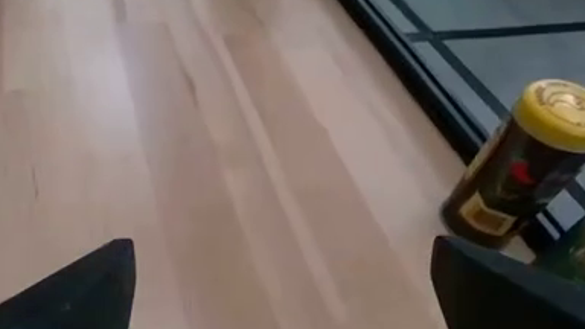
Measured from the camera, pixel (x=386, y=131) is 41.5 cm away.
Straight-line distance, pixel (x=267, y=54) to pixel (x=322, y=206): 17.5 cm.
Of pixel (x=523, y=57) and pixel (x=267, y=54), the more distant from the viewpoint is pixel (x=523, y=57).
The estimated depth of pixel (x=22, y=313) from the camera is 6.7 cm.
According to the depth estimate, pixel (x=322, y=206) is 34.4 cm from the camera.
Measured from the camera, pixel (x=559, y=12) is 267.6 cm away.
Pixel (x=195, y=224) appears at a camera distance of 30.9 cm.
